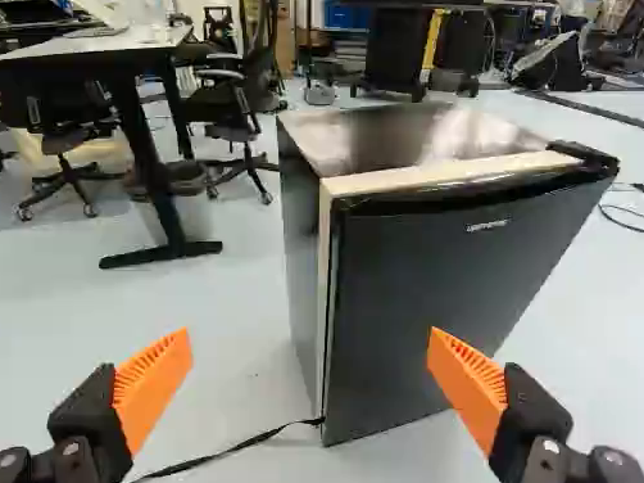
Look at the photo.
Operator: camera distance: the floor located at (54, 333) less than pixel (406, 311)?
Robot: no
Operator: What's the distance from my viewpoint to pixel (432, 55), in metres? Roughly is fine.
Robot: 4.41 metres
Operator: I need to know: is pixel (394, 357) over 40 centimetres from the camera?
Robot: yes
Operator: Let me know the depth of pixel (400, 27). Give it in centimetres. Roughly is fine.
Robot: 368 centimetres
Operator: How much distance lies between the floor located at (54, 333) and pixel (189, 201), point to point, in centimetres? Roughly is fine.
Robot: 74 centimetres
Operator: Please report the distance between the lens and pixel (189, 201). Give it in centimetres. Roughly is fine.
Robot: 140 centimetres
